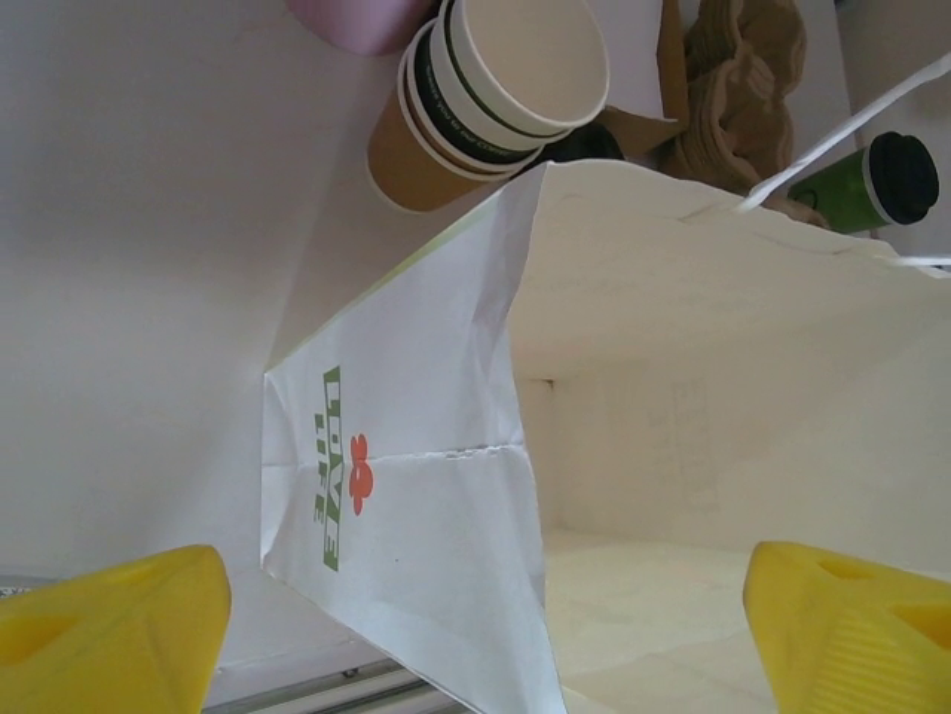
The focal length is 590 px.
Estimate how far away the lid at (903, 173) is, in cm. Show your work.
True size ≈ 8.6 cm
Edges: (890, 133), (919, 220)
Size in pixels = √((919 - 890)² + (220 - 133)²) = 92 px
Depth = focal length × true size / size in pixels = 590 × 8.6 / 92 = 55.2 cm
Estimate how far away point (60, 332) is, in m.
0.287
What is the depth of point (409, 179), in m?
0.344
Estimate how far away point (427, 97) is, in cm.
28.7
